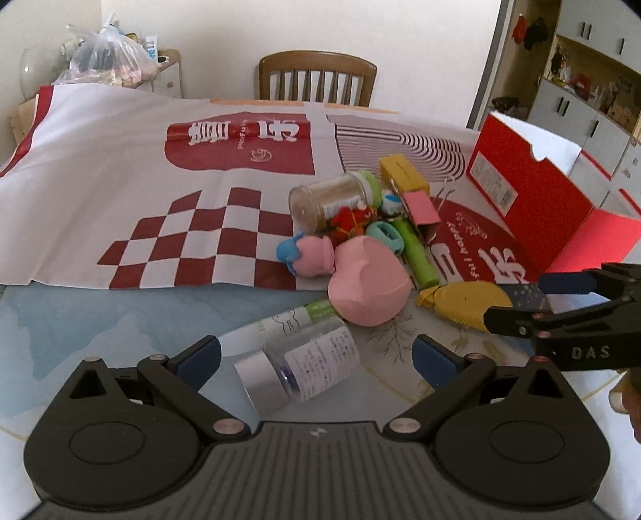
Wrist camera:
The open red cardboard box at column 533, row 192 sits 27.7 cm from the camera.
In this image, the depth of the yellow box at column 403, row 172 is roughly 31.2 cm.
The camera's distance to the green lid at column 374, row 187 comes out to 27.4 cm.
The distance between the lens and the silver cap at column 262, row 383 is 14.7 cm.
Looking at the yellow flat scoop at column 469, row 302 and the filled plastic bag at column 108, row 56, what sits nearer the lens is the yellow flat scoop.
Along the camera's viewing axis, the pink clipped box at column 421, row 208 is 26.9 cm out.
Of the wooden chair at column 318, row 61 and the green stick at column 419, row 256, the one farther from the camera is the wooden chair.
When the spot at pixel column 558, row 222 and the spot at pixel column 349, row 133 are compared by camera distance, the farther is the spot at pixel column 349, row 133.
